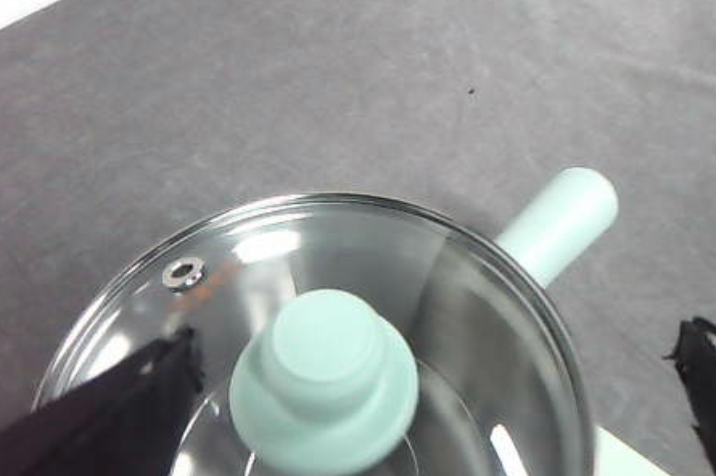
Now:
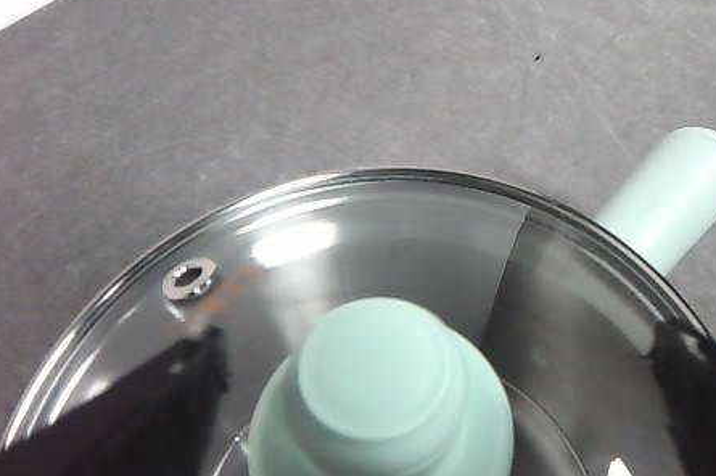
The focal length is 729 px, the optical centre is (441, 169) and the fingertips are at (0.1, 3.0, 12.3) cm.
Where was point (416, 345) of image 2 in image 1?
[352, 321]
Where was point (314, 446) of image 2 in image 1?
[278, 386]
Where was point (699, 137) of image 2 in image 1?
[584, 177]
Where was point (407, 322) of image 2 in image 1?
[346, 306]
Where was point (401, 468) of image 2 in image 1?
[338, 400]
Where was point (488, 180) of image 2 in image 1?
[416, 206]
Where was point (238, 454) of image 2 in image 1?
[209, 411]
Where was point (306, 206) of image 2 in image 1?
[273, 219]
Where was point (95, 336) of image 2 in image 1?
[112, 309]
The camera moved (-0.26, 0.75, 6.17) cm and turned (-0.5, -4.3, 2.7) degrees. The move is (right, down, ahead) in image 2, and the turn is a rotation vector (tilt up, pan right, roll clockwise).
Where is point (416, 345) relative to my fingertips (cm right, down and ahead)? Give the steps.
Match in image 1: (352, 321)
Lens distortion: small
With the camera's turn undone = (352, 321) rotated by (0.5, 4.3, -2.7) degrees = (414, 316)
Shift in y = 316 - 345 = -29 px
Pixels from centre = 316 - 169 = 147 px
Depth = (focal length * move down - pixels from centre * move ahead) / shift = (729 * 0.75 - 147 * 6.17) / (-29) = (546.75 - 906.99) / (-29) = -360.24 / (-29) = 12.4 cm
Right of the camera = (x - centre x) * depth / focal length = (416 - 441) * 12.4 / 729 = -0.4 cm
Down from the camera = (y - centre y) * depth / focal length = (345 - 169) * 12.4 / 729 = 3.0 cm
Offset = (right, down, depth) - fingertips = (-0.4, 3.0, 12.4) - (0.1, 3.0, 12.3) = (-0.5, 0.0, 0.1) cm
Between the fingers? yes
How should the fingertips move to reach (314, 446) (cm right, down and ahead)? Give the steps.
Match in image 1: (278, 386)
Lens distortion: small
With the camera's turn undone = (278, 386) rotated by (0.5, 4.3, -2.7) degrees = (345, 382)
Shift in y = 382 - 446 = -64 px
Pixels from centre = 382 - 169 = 213 px
Depth = (focal length * move down - pixels from centre * move ahead) / shift = (729 * 0.75 - 213 * 6.17) / (-64) = (546.75 - 1314.21) / (-64) = -767.46 / (-64) = 12.0 cm
Right of the camera = (x - centre x) * depth / focal length = (314 - 441) * 12.0 / 729 = -2.1 cm
Down from the camera = (y - centre y) * depth / focal length = (446 - 169) * 12.0 / 729 = 4.6 cm
Offset = (right, down, depth) - fingertips = (-2.1, 4.6, 12.0) - (0.1, 3.0, 12.3) = (-2.2, 1.6, -0.3) cm
Between the fingers? maybe
